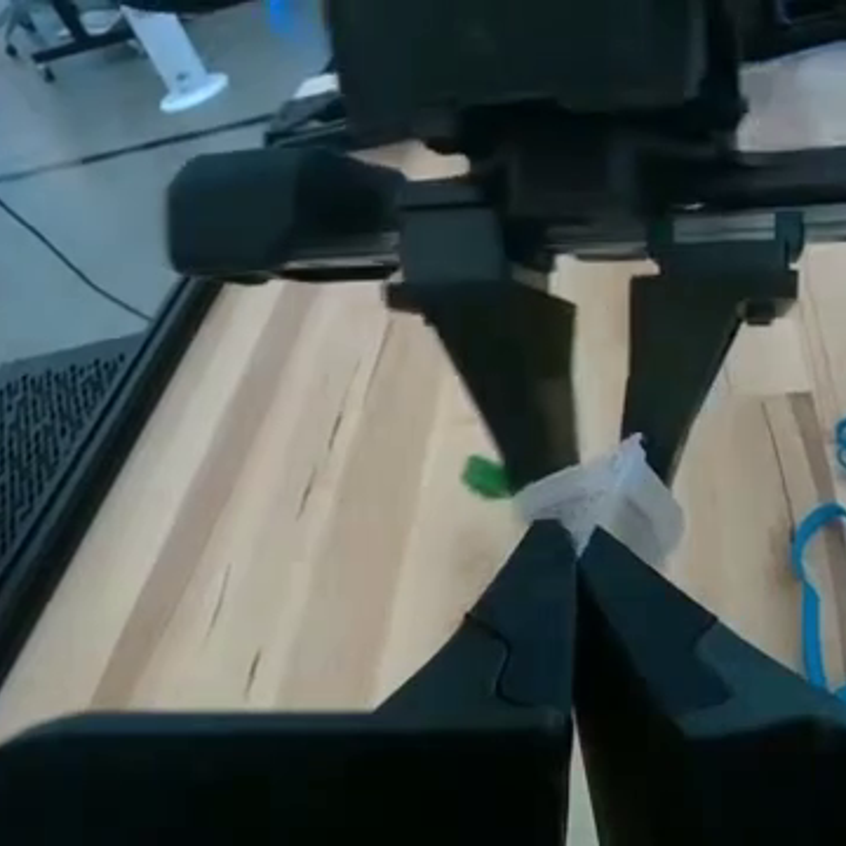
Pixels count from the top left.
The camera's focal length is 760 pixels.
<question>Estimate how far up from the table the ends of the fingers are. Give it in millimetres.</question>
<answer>I'd estimate 164 millimetres.</answer>
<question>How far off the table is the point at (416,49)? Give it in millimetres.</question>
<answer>Its height is 218 millimetres.</answer>
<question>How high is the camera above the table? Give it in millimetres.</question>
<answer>It's 256 millimetres up.</answer>
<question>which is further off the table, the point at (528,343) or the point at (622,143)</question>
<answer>It's the point at (622,143).</answer>
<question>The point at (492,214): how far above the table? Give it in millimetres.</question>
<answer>It's 180 millimetres up.</answer>
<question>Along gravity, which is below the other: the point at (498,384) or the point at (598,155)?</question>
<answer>It's the point at (498,384).</answer>
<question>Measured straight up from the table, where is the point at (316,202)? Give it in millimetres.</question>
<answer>It's 184 millimetres up.</answer>
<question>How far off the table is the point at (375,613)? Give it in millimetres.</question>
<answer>It's 0 millimetres up.</answer>
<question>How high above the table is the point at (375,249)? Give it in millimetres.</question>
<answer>Its height is 170 millimetres.</answer>
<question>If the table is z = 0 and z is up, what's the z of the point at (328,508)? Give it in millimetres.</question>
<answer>It's 0 millimetres up.</answer>
